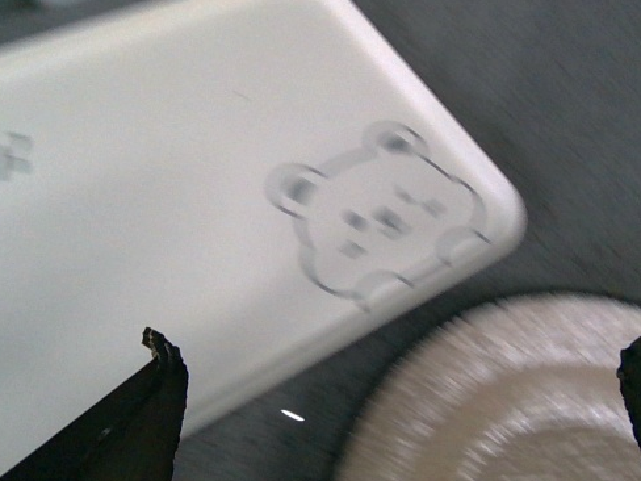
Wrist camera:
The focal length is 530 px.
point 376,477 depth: 8.0 in.
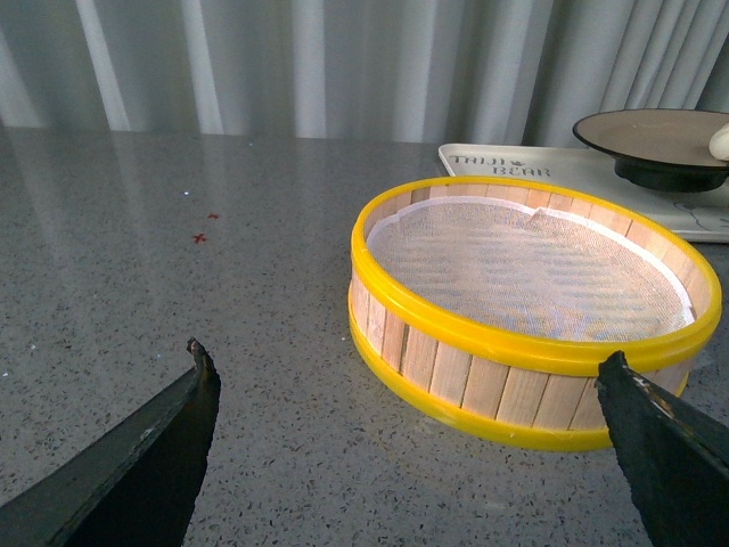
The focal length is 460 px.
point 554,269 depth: 13.1 in.
